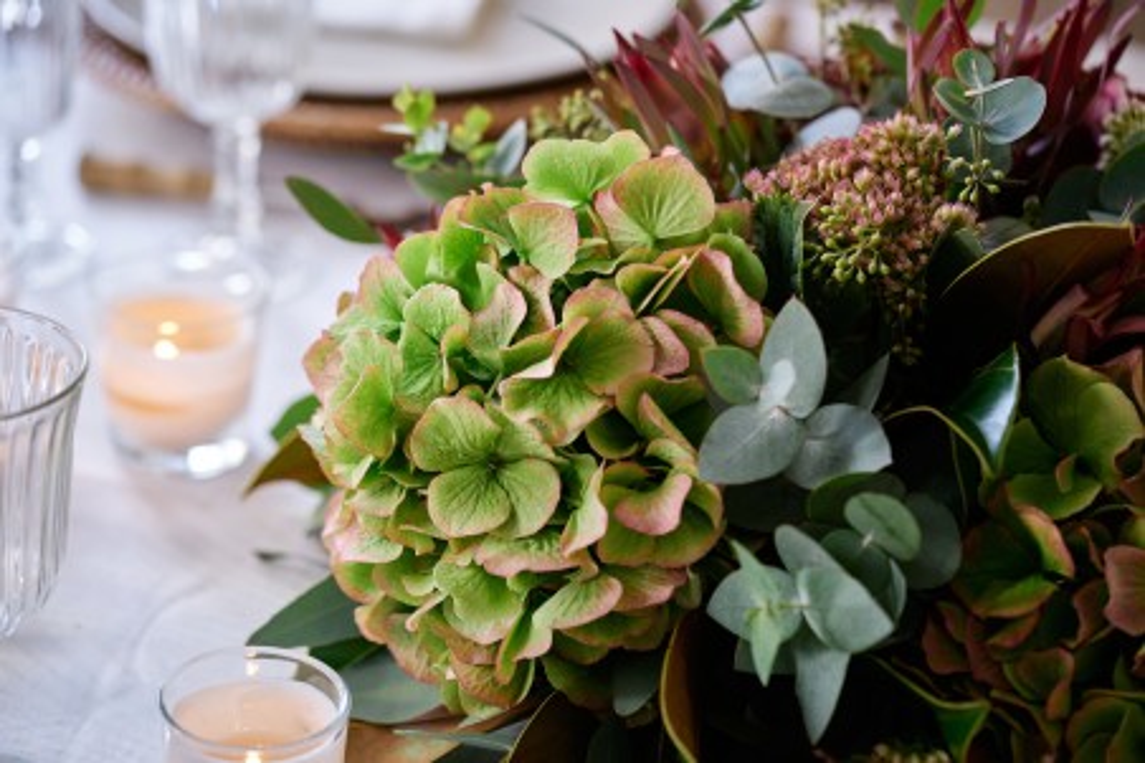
What's the camera depth reading for the glass stem at (236, 181)? Tell me briefly.
Answer:
121.3 centimetres.
What's the camera depth reading for the lit candle at (257, 723)? Tell me briefly.
Answer:
81.6 centimetres.
What's the camera depth reading for the dark green magnolia leaf at (1017, 290)? Tell me briefly.
Answer:
79.9 centimetres.
What's the camera depth reading for the spot at pixel (368, 193)? Tell me briefly.
Answer:
120.3 centimetres.
What's the camera depth reading for the spot at pixel (842, 346)? Tell me briefly.
Answer:
81.4 centimetres.
What's the camera depth reading for the spot at pixel (705, 112)? Tell me briefly.
Answer:
89.2 centimetres.
From the spot at pixel (368, 193), how far is the spot at pixel (378, 77)? Tell me briefly.
Answer:
About 7.5 centimetres, straight-line.
